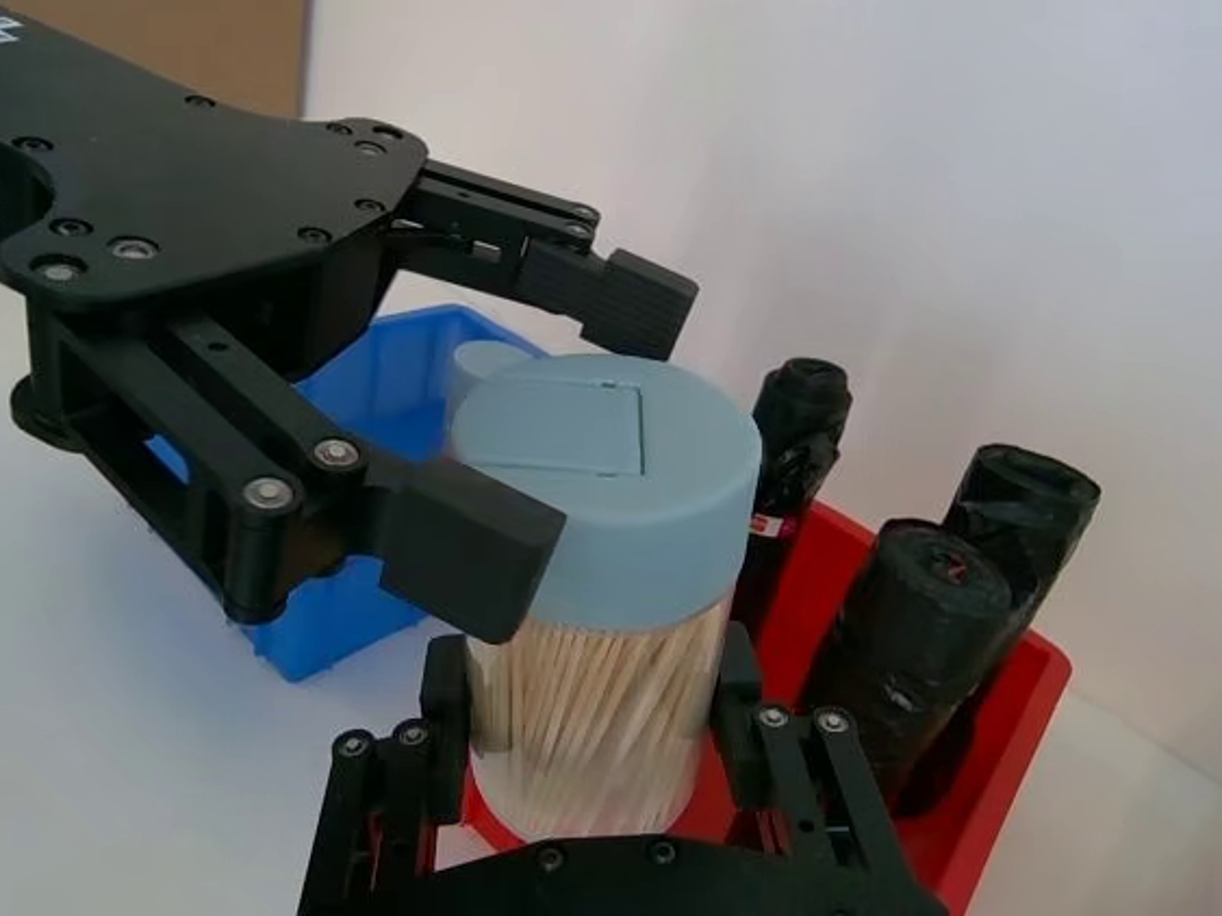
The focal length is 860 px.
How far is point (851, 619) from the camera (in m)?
0.263
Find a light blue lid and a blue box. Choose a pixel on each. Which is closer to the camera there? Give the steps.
Light blue lid: at (641, 450), depth ≈ 12.6 cm
Blue box: at (380, 389), depth ≈ 54.0 cm
Depths: 12.6 < 54.0
Answer: light blue lid
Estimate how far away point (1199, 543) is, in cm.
41.9
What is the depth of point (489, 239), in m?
0.162
